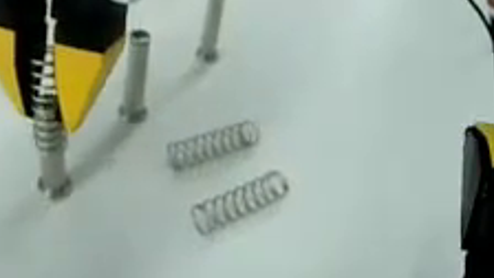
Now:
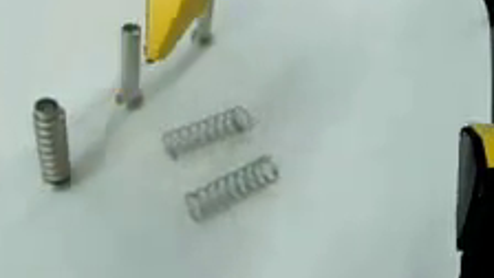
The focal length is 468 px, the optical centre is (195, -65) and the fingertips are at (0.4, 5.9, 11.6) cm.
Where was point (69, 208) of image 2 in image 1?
[69, 215]
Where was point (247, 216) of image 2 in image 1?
[253, 226]
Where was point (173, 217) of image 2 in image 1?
[178, 227]
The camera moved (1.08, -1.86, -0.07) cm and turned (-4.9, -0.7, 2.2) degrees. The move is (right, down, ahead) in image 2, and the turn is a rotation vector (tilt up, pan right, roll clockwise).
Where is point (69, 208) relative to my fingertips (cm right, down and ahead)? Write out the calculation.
In image 1: (69, 215)
Lens distortion: large, but it has little effect on this depth
Without the rotation = (69, 215) rotated by (4.9, 0.7, -2.2) degrees = (90, 167)
Disparity in y = 167 − 208 = -41 px
Pixels from centre = 167 − (-65) = 232 px
Depth = (focal length × move down − pixels from centre × move ahead) ÷ disparity = (468 × (-1.86) − 232 × (-0.07)) ÷ (-41) = (-870.48 − (-16.24)) ÷ (-41) = -854.24 ÷ (-41) = 20.8 cm
Right of the camera ≈ -6.6 cm
Down from the camera ≈ 14.3 cm
Offset = (right, down, depth) − fingertips = (-6.6, 14.3, 20.8) − (0.4, 5.9, 11.6) = (-7.0, 8.4, 9.2) cm
Would the fingertips close on that exact spot? no
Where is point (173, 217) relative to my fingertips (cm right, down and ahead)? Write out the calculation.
In image 1: (178, 227)
Lens distortion: large, but it has little effect on this depth
Without the rotation = (178, 227) rotated by (4.9, 0.7, -2.2) degrees = (194, 174)
Disparity in y = 174 − 217 = -43 px
Pixels from centre = 174 − (-65) = 239 px
Depth = (focal length × move down − pixels from centre × move ahead) ÷ disparity = (468 × (-1.86) − 239 × (-0.07)) ÷ (-43) = (-870.48 − (-16.73)) ÷ (-43) = -853.75 ÷ (-43) = 19.9 cm
Right of the camera ≈ -1.1 cm
Down from the camera ≈ 13.9 cm
Offset = (right, down, depth) − fingertips = (-1.1, 13.9, 19.9) − (0.4, 5.9, 11.6) = (-1.5, 8.0, 8.3) cm
Would the fingertips close on that exact spot? no
